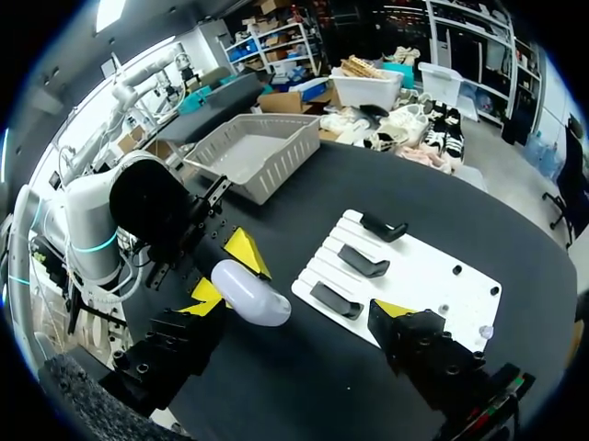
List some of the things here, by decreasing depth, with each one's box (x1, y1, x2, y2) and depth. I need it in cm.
cardboard box: [258, 92, 311, 114]; 127.7 cm
white plastic bin: [329, 68, 403, 111]; 90.8 cm
black and white sneaker: [420, 118, 447, 155]; 60.8 cm
gray plastic basket: [184, 114, 320, 205]; 50.8 cm
black handle: [360, 213, 408, 243]; 26.2 cm
black handle: [338, 244, 390, 278]; 24.4 cm
white board: [292, 209, 502, 352]; 22.1 cm
black handle: [310, 282, 364, 321]; 19.7 cm

